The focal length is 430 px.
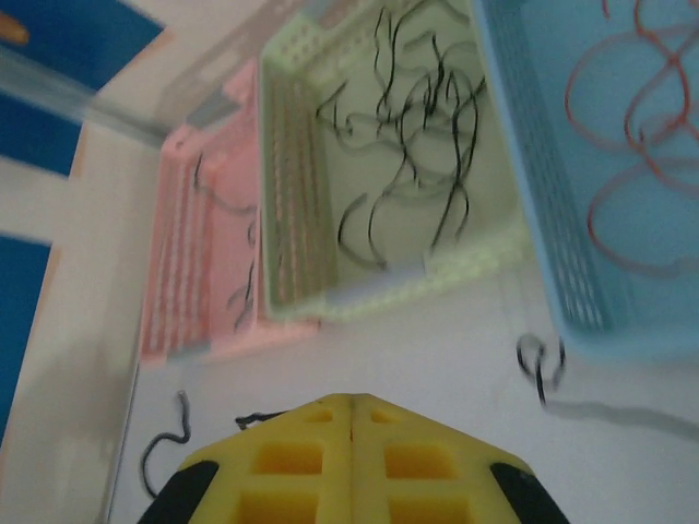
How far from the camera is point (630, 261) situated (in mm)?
245

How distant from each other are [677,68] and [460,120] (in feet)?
0.46

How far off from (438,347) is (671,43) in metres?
0.24

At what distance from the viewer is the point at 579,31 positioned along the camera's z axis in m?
0.29

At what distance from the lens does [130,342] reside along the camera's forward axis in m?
0.74

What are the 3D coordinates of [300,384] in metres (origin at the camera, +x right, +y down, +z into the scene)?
(-0.044, 0.117, 0.408)

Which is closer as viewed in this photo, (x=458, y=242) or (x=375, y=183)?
(x=458, y=242)

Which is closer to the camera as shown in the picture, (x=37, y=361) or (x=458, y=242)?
(x=458, y=242)

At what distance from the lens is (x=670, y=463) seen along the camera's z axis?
217 mm

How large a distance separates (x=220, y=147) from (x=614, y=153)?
45.5 cm

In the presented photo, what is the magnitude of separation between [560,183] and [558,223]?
0.04 metres

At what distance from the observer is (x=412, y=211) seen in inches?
14.12

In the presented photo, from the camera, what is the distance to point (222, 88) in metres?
0.47

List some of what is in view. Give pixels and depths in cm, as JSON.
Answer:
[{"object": "blue basket", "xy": [535, 197], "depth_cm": 21.6}]

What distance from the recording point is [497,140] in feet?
1.05

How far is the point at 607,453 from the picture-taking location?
9.27 inches

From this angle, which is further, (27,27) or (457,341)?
(27,27)

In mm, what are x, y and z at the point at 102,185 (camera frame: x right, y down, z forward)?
(-414, -130, 720)
